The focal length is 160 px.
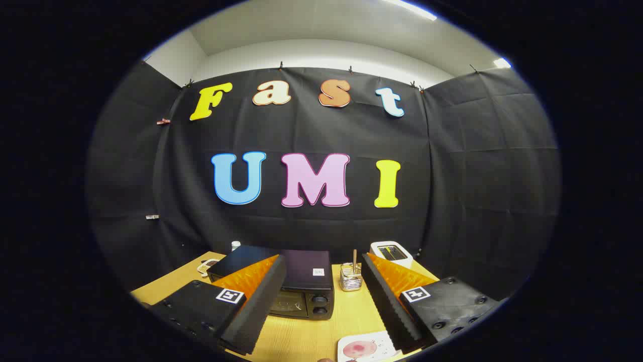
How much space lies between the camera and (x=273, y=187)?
2.715 feet

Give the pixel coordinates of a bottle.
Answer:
(235, 246)

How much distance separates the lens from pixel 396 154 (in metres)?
0.94

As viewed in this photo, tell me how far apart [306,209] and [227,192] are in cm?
45.4

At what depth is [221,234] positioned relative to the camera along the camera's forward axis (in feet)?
2.52

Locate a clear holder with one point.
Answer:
(350, 277)

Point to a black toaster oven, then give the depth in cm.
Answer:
(301,286), 30.2 cm

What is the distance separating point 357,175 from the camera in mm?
898

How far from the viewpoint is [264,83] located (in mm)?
819

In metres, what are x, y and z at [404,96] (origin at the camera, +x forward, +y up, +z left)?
(0.987, 0.815, -0.608)

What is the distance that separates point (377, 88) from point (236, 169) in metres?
1.13

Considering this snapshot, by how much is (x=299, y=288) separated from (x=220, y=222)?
28.18 inches

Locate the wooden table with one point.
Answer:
[346, 311]

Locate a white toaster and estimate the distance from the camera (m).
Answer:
[392, 254], 0.509 m

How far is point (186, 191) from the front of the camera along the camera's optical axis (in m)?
0.71

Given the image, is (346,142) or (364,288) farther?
(346,142)

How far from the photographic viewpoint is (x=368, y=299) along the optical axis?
1.373ft

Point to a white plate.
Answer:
(366,347)

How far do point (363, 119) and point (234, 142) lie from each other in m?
0.78

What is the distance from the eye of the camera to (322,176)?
0.87 meters

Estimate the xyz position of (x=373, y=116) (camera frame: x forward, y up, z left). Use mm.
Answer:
(933, 522, -303)

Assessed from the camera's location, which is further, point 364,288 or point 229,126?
point 229,126

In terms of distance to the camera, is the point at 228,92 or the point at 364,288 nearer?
the point at 364,288
